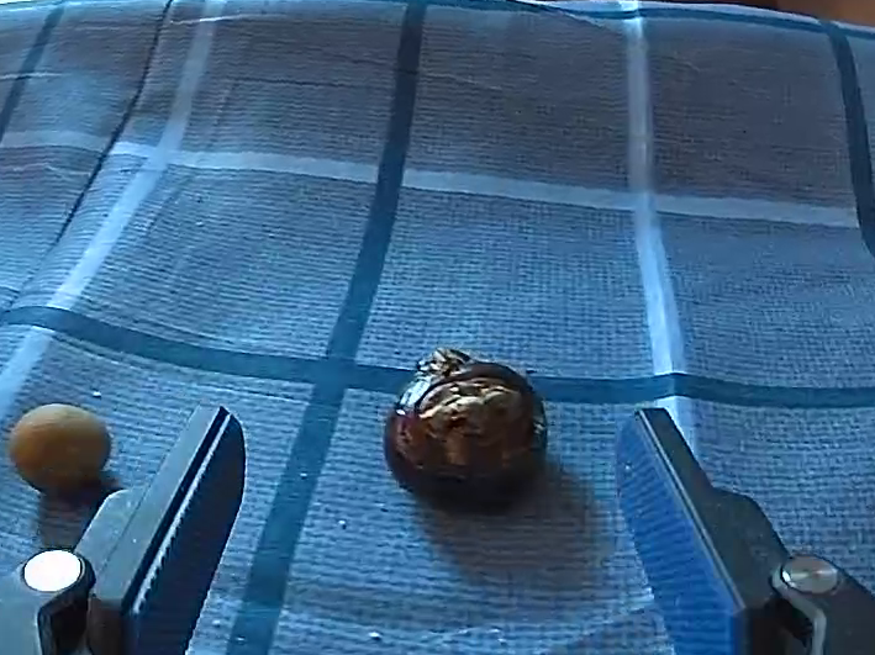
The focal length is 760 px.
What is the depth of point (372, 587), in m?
0.17
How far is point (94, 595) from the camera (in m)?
0.07
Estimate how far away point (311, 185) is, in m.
0.31
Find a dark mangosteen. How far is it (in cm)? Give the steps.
Pixel: (467, 442)
Edges: (390, 410), (544, 456)
Apparent span = sqrt((544 - 390)**2 + (456 - 410)**2) = 161 px
Physical span ~ 4.2 cm
Distance = focal length * physical span / apparent span = 760 * 4.2 / 161 = 19.8 cm
